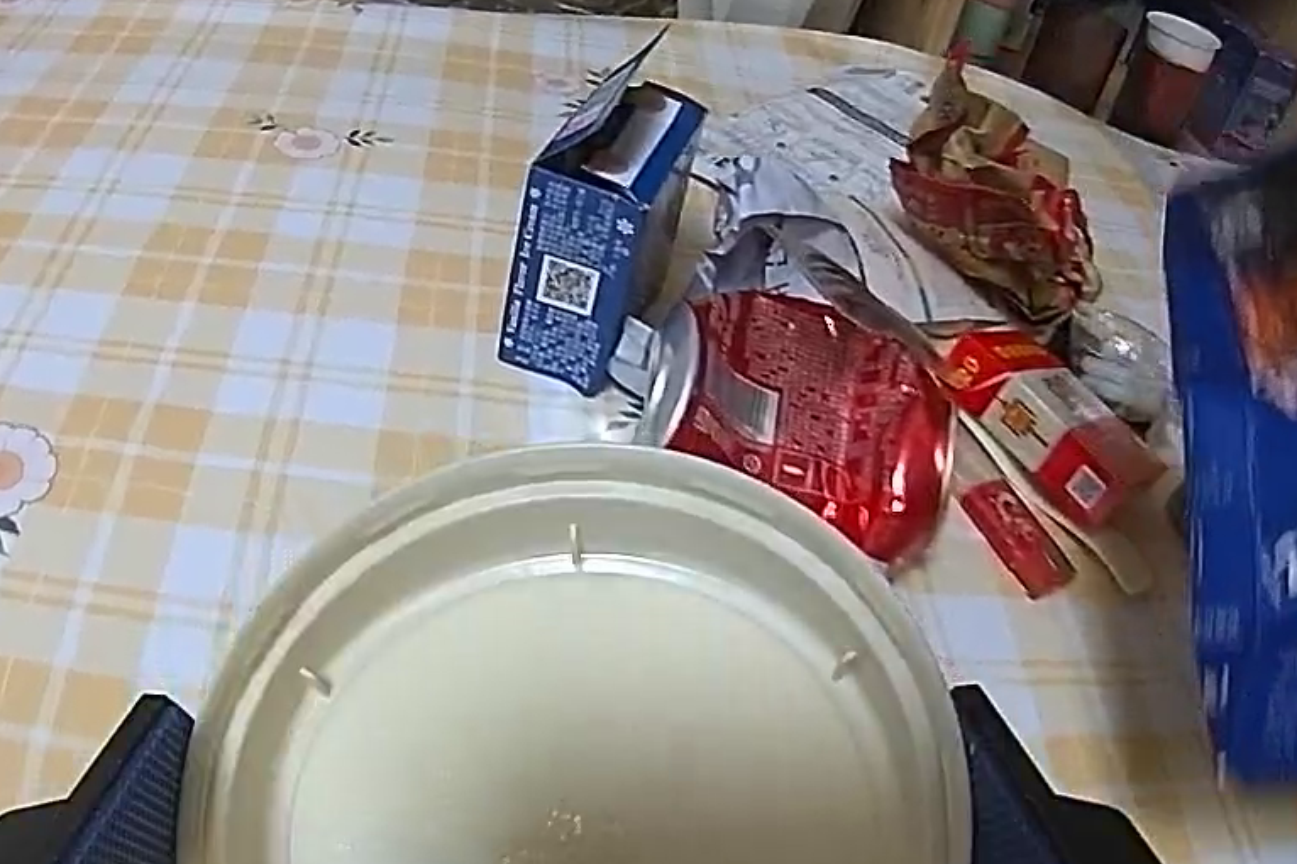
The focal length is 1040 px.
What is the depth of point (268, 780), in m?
0.109
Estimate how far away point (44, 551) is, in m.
0.278
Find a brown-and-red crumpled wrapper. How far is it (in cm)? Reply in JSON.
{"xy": [994, 199], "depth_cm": 38.2}
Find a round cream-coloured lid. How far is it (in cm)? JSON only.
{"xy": [574, 842], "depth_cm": 10.6}
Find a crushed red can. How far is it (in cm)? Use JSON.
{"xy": [808, 419], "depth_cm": 32.4}
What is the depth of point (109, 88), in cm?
47.4
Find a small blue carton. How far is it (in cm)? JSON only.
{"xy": [600, 241], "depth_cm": 32.6}
